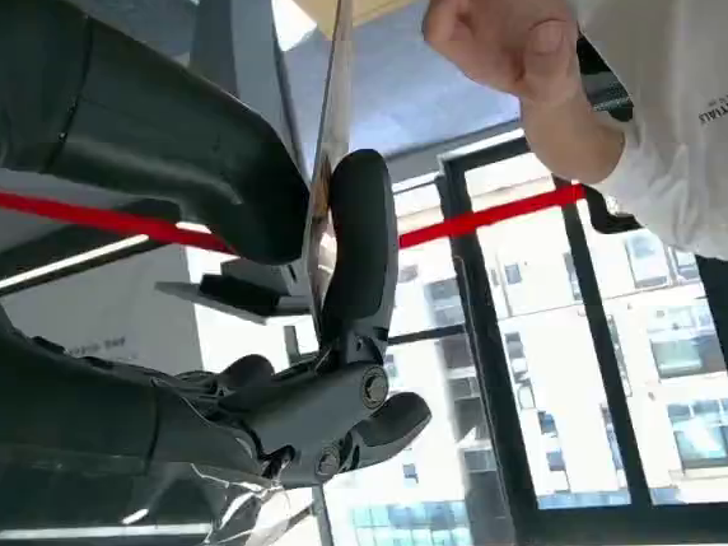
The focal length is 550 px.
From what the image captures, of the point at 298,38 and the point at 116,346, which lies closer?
the point at 298,38

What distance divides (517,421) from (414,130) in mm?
1849

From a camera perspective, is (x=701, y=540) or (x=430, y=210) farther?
(x=430, y=210)

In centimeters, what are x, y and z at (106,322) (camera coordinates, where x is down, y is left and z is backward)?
(30.6, 158.7, -329.7)

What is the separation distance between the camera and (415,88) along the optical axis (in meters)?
2.644

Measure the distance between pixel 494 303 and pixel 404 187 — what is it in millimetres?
979

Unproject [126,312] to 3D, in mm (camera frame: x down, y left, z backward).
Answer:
(239, 1440, -3258)

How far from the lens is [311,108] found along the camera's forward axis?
2.637 metres

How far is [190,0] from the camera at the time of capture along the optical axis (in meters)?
1.660

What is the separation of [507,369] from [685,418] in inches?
37.81

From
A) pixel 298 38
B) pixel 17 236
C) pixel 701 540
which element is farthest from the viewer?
pixel 17 236

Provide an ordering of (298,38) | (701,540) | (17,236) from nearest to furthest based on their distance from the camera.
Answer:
(298,38), (701,540), (17,236)

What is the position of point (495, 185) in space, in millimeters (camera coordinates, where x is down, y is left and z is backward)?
(-578, -859, -3663)

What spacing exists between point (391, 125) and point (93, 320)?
2163 mm

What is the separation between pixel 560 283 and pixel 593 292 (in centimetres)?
19.5

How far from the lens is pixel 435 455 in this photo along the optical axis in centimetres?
372.0

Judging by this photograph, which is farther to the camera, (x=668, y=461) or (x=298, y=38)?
(x=668, y=461)

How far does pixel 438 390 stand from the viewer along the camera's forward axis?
3736 millimetres

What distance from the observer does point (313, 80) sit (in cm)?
235.8

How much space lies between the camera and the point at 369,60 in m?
2.291

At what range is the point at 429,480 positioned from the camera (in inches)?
146.53

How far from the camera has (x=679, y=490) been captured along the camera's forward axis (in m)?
3.017

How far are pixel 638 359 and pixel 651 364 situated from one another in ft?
0.222
